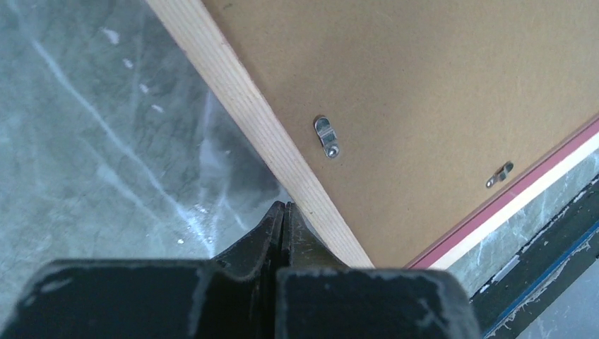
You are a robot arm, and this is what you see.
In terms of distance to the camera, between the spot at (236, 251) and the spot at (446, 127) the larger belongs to the spot at (446, 127).
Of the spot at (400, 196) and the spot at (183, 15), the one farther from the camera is the spot at (400, 196).
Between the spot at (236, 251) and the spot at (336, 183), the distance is 8.8 centimetres.
